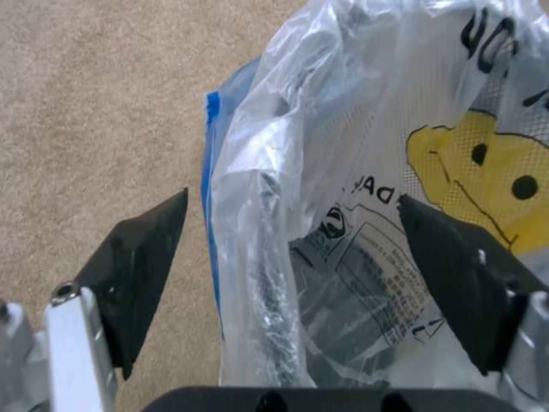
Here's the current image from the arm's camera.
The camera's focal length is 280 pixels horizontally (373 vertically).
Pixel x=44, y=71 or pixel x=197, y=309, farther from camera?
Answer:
pixel x=44, y=71
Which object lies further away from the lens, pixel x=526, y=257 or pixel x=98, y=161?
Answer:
pixel x=98, y=161
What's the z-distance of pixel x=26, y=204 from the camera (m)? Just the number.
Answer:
0.328
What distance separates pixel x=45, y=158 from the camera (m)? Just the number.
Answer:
0.346
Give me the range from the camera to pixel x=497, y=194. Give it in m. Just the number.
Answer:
0.191
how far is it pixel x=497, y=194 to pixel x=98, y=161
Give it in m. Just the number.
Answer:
0.418
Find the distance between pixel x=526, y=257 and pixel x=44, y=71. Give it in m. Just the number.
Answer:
0.550
